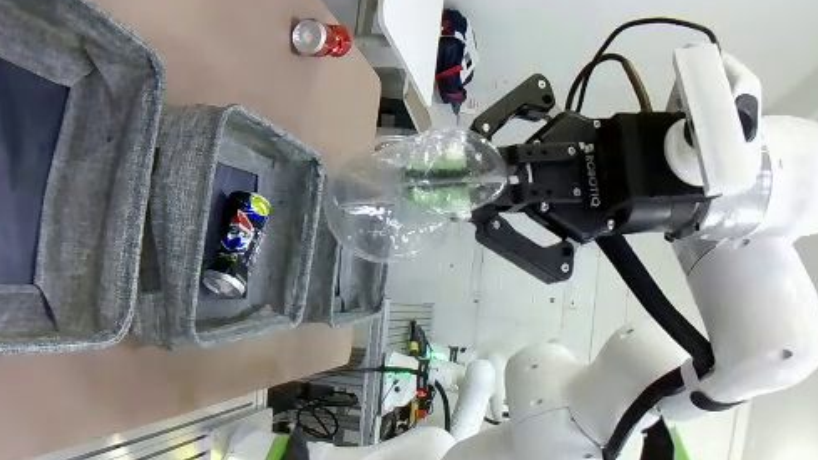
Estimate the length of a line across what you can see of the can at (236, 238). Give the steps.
Physical span ≈ 12.2 cm
Endpoints: (220, 297), (250, 192)
Span in the image = √((250 − 220)² + (297 − 192)²) = 109 px
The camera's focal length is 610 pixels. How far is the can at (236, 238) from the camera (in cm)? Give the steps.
Distance = focal length × physical span ÷ span in the image = 610 × 12.2 ÷ 109 = 68.3 cm
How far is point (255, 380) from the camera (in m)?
0.803
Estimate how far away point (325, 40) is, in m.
0.790
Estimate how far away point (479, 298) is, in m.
3.630
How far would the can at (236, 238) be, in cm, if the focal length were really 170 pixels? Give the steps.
Distance = focal length × physical span ÷ span in the image = 170 × 12.2 ÷ 109 = 19.0 cm
